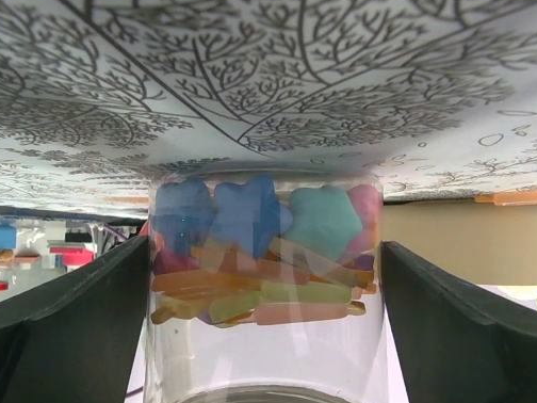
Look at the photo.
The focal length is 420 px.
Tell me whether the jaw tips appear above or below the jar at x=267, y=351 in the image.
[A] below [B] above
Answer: B
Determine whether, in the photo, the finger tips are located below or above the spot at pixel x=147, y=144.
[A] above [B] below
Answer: B
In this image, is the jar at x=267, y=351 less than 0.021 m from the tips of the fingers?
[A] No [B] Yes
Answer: A
